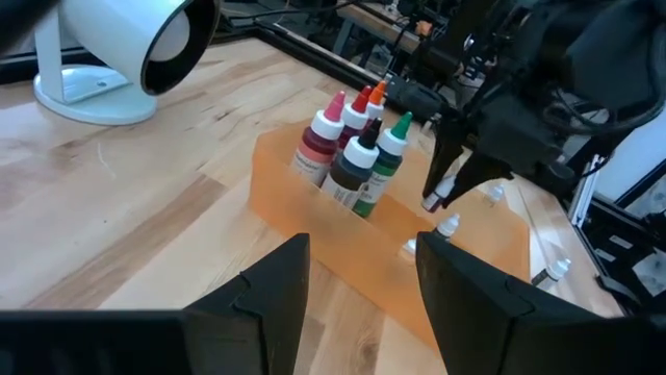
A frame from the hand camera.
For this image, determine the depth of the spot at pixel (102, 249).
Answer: Approximately 23.6 cm.
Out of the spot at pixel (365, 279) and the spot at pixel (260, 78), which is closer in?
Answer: The spot at pixel (365, 279) is closer.
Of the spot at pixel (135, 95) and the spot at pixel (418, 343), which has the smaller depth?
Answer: The spot at pixel (418, 343).
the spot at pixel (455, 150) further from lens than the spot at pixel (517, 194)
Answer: nope
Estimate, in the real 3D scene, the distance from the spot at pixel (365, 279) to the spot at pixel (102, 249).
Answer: I'd say 20.3 cm.
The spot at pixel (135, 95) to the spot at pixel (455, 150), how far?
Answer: 35.1 cm
